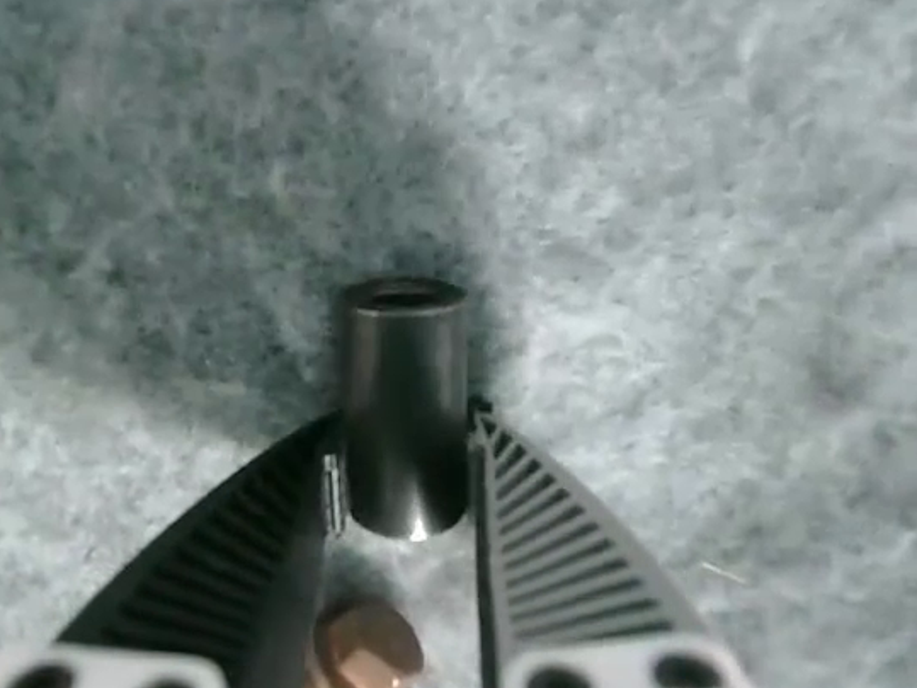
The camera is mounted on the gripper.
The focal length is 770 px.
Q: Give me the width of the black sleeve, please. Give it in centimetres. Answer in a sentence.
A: I'd put it at 1.8 cm.
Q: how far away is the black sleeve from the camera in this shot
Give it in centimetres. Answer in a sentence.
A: That's 10.1 cm.
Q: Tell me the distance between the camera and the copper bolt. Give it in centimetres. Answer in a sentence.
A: The depth is 11.9 cm.
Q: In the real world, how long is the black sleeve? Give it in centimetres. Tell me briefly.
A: Best guess, 3.7 cm.
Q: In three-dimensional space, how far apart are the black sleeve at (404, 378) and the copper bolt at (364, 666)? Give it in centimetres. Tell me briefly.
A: 4.9 cm
